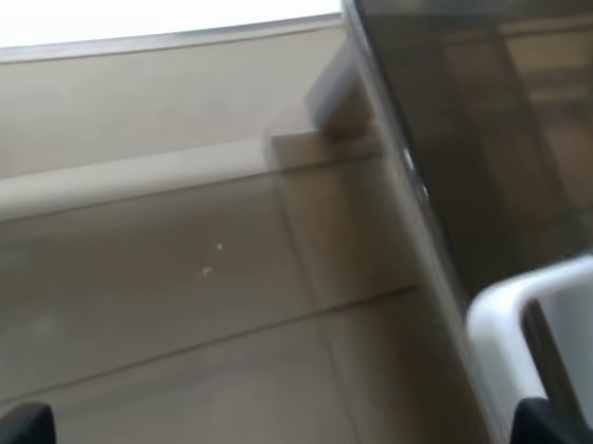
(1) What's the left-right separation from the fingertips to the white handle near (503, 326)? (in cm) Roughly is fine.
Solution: right 5 cm
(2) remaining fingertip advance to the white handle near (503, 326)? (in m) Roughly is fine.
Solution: 0.03 m
